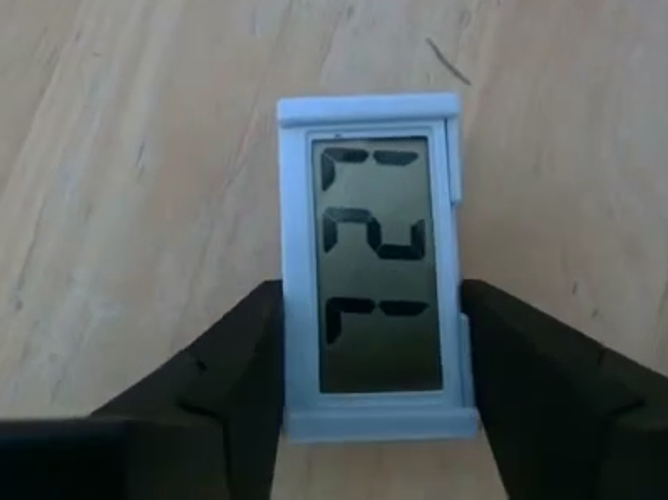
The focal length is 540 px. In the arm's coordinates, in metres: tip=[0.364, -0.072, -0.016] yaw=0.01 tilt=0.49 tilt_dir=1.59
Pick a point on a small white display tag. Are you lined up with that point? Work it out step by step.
Small white display tag: at (370, 291)
Going straight down, the gripper lands at: (370, 299)
Offset right in the picture: about -0.001 m
Offset up in the picture: about 0.002 m
Picture right, in the arm's axes = (cos(yaw), sin(yaw)) = (cos(0.01), sin(0.01)) = (1.000, 0.010)
Picture up, in the arm's axes = (-sin(yaw), cos(yaw)) = (-0.010, 1.000)
Move = offset right * picture right + offset up * picture up = -0.001 * (1.000, 0.010) + 0.002 * (-0.010, 1.000) = (-0.001, 0.002) m
Goal = tip + move = (0.364, -0.072) + (-0.001, 0.002) = (0.363, -0.070) m
Length of the move = sqrt((-0.001)^2 + 0.002^2) = 0.002 m
Lined up (within 0.02 m)? 0.002 < 0.02, so yes
